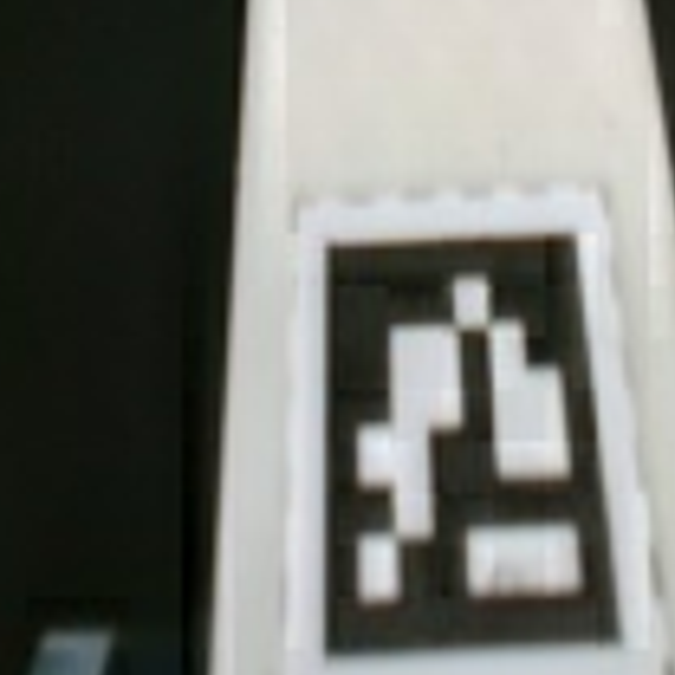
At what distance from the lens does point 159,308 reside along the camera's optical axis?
5.37 inches

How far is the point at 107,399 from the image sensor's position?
0.432 feet

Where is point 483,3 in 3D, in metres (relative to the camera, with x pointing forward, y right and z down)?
(0.081, 0.012, -0.015)

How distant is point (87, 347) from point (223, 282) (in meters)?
0.018

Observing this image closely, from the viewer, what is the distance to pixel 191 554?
0.408 ft

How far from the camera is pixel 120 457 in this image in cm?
12.9

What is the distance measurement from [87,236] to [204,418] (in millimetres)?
24

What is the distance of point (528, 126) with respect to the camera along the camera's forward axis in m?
0.077

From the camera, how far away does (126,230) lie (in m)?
0.141

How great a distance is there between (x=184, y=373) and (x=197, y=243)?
1.2cm

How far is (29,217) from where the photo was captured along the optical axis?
0.142 m

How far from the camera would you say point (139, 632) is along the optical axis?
12.1 centimetres

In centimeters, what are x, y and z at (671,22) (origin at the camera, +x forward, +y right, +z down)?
(15.1, 5.1, -2.7)
